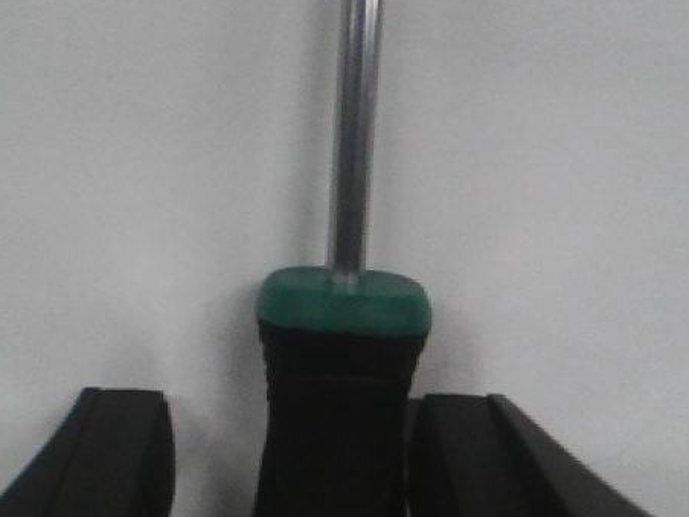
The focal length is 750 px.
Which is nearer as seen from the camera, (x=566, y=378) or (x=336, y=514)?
(x=336, y=514)

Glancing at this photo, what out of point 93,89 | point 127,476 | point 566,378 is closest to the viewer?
point 127,476

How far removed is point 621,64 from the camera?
12.0cm

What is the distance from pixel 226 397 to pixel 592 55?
0.08 metres

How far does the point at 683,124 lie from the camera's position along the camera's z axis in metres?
0.12

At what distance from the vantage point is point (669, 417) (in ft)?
0.44

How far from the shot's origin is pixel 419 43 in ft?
0.38

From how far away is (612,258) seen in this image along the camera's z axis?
0.417 ft

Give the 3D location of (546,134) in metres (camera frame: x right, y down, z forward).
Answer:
(0.032, -0.020, 0.121)

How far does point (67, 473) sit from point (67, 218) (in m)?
0.04

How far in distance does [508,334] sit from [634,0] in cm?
5.6

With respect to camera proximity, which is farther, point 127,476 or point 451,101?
point 451,101

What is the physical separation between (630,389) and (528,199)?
0.127ft

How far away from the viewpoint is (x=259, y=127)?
0.377 feet

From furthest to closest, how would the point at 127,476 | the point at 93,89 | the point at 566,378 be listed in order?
1. the point at 566,378
2. the point at 93,89
3. the point at 127,476

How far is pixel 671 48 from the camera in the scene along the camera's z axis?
120 millimetres

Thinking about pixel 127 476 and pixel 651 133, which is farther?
pixel 651 133

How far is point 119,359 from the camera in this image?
0.12 metres

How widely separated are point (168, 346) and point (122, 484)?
3.7 cm

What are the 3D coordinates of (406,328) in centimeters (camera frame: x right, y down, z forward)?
(0.8, 1.0, 10.4)

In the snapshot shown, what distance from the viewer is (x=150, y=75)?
0.11 metres

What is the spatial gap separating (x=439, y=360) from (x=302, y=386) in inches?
1.26

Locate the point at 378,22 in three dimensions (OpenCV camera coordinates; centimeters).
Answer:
(0.5, -3.4, 10.9)
